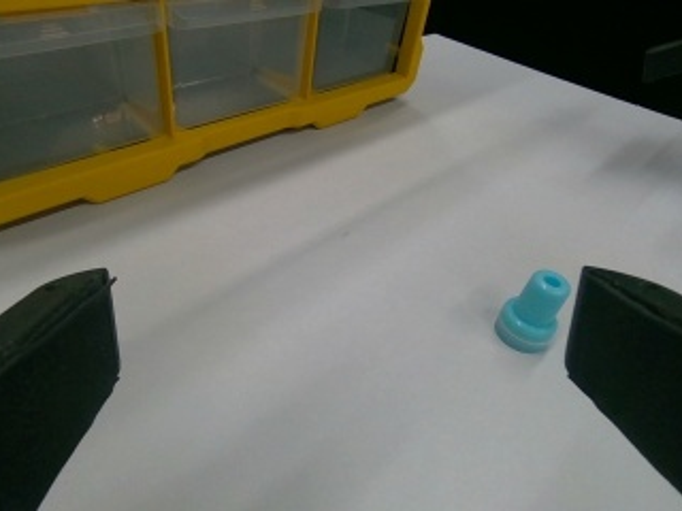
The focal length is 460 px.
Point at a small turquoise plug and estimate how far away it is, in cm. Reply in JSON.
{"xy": [525, 322], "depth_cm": 21.8}
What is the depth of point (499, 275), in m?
0.263
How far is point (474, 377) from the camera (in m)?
0.207
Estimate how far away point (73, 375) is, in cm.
7.5
